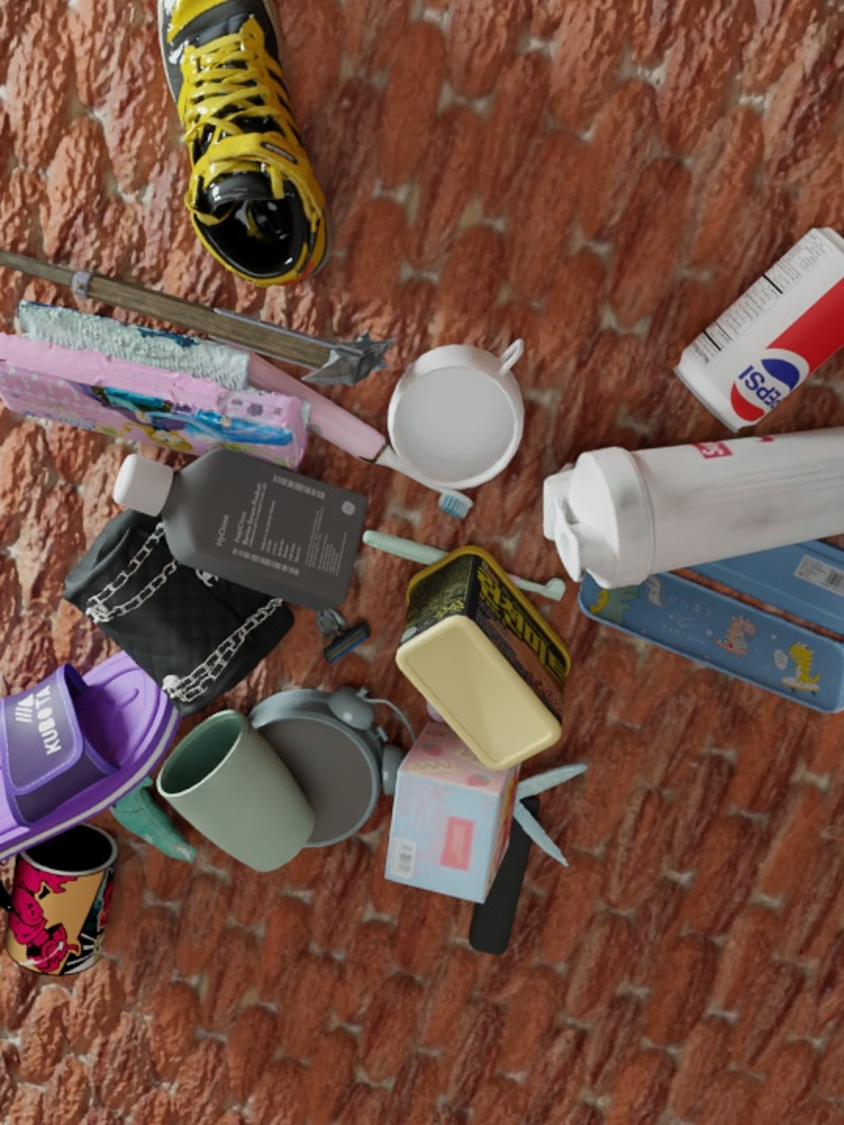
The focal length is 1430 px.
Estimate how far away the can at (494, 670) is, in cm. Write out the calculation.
Edges: (413, 576), (556, 743)
True span ≈ 15.9 cm
Apparent span = sqrt((556 - 413)^2 + (743 - 576)^2) = 220 px
Distance from the camera = focal length * true span / apparent span = 1430 * 15.9 / 220 = 103.3 cm
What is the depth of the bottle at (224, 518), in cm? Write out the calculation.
Edges: (118, 474), (355, 560)
True span ≈ 17.8 cm
Apparent span = sqrt((355 - 118)^2 + (560 - 474)^2) = 252 px
Distance from the camera = focal length * true span / apparent span = 1430 * 17.8 / 252 = 101.0 cm
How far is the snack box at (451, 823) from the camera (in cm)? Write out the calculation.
Edges: (446, 724), (405, 885)
True span ≈ 12.5 cm
Apparent span = sqrt((446 - 405)^2 + (885 - 724)^2) = 166 px
Distance from the camera = focal length * true span / apparent span = 1430 * 12.5 / 166 = 107.7 cm
